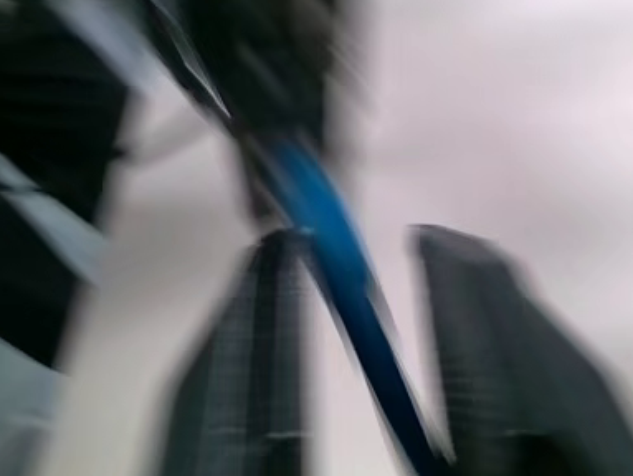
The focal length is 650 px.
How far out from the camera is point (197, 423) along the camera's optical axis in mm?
64

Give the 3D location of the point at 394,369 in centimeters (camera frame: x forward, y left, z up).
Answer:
(8.4, -1.0, -1.7)

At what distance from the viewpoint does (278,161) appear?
0.101 m

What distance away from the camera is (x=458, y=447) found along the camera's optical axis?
0.236 ft

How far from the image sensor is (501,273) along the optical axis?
82 mm

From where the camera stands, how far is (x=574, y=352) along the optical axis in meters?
0.071

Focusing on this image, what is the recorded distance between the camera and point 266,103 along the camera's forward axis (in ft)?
0.353

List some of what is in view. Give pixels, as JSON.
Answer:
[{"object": "cable", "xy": [366, 318]}]

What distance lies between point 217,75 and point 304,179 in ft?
0.089

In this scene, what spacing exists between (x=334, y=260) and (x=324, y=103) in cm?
3.3

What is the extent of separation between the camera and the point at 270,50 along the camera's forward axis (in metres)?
0.110

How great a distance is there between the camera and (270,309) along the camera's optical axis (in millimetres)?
77

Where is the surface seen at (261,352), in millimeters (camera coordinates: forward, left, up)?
(72, 6, -13)
